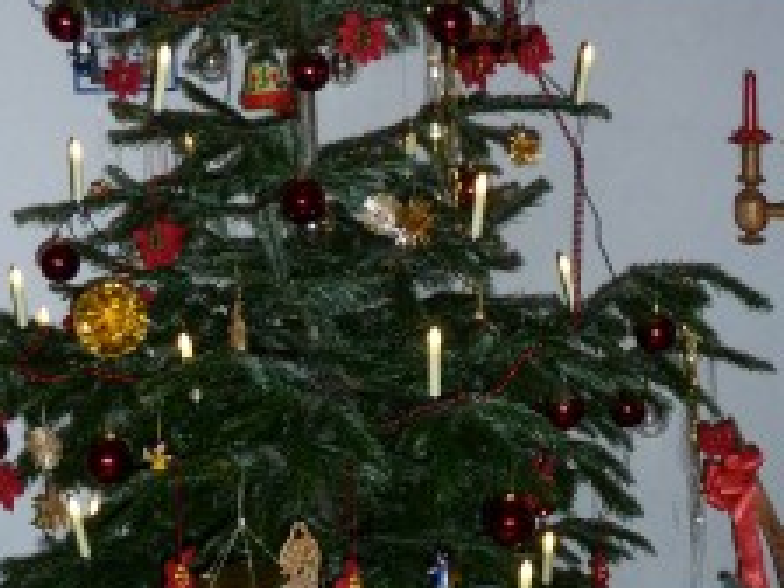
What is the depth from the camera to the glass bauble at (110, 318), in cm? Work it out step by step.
Edges: (110, 278), (110, 358)
Actual size parallel to the image plane ≈ 10.7 cm
Size in pixels = 358 - 278 = 80 px
Focal length ≈ 1550 px
Distance = focal length * actual size / size in pixels = 1550 * 10.7 / 80 = 207.3 cm
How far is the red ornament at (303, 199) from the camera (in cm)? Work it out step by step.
Edges: (303, 176), (303, 228)
Actual size parallel to the image plane ≈ 7.1 cm
Size in pixels = 228 - 176 = 52 px
Distance = focal length * actual size / size in pixels = 1550 * 7.1 / 52 = 211.6 cm
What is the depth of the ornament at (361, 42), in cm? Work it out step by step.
Edges: (358, 11), (358, 66)
Actual size parallel to the image plane ≈ 7.6 cm
Size in pixels = 66 - 11 = 55 px
Distance = focal length * actual size / size in pixels = 1550 * 7.6 / 55 = 214.2 cm
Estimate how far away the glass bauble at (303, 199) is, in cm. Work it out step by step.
Edges: (303, 176), (303, 228)
Actual size parallel to the image plane ≈ 7.1 cm
Size in pixels = 228 - 176 = 52 px
Distance = focal length * actual size / size in pixels = 1550 * 7.1 / 52 = 211.6 cm
